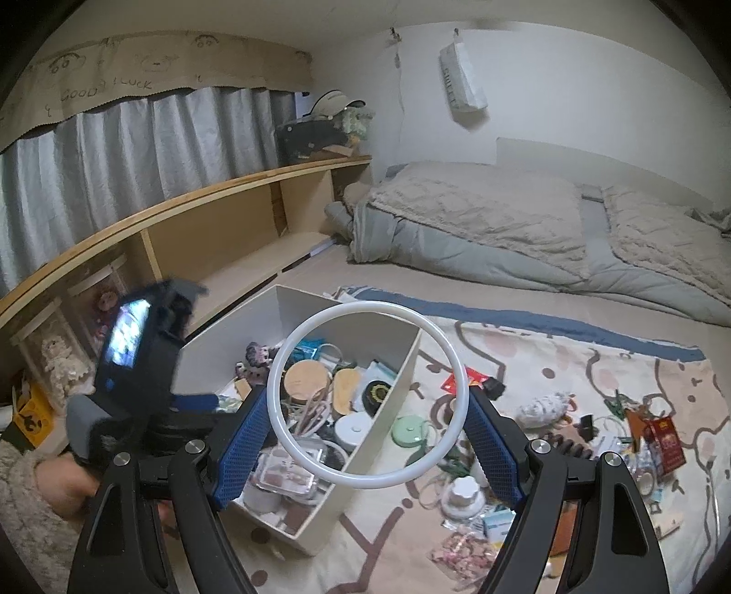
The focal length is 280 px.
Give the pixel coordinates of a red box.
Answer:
[663, 439]

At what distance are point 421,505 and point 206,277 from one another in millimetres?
863

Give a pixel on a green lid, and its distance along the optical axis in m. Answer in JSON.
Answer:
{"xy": [409, 430], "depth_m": 0.348}

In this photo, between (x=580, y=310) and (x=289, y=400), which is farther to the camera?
(x=580, y=310)

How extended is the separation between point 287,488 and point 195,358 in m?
0.215

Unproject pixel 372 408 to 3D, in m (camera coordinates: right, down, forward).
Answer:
(0.006, 0.124, 0.360)

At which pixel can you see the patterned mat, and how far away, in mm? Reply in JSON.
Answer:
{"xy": [548, 357], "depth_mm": 414}

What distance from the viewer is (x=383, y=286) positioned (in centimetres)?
72.3

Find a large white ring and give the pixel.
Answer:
(366,307)

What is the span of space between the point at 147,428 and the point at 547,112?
1302 millimetres

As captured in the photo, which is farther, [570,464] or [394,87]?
[394,87]

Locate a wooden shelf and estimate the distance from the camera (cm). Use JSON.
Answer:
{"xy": [229, 229], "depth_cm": 85.6}

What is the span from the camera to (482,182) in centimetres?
79.5

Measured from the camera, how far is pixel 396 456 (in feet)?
1.054

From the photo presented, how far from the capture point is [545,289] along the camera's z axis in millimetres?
655

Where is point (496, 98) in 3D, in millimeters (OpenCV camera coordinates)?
(500, -839, 770)

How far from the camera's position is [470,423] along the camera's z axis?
97 millimetres

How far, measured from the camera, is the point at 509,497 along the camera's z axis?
0.060 metres

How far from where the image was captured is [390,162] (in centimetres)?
112.0

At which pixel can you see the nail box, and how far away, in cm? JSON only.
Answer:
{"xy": [283, 475], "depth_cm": 25.8}

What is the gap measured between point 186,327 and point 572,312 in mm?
739

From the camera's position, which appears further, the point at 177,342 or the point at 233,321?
the point at 233,321

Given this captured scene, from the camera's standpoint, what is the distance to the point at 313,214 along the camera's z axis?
40.29 inches
